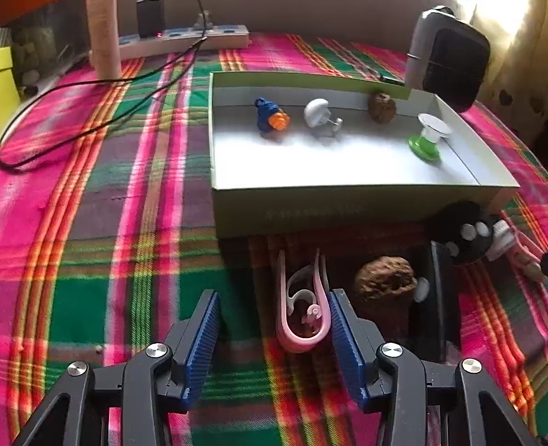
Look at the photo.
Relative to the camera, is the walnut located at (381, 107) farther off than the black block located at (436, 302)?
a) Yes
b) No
a
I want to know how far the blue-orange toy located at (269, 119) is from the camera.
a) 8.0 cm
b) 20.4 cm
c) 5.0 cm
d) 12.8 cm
b
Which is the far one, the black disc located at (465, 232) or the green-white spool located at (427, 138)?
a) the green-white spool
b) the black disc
a
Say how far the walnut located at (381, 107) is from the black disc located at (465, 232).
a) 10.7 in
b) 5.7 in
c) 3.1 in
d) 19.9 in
b
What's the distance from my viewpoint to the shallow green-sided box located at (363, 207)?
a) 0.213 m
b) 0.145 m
b
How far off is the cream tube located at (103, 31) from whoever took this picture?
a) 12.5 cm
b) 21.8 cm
b
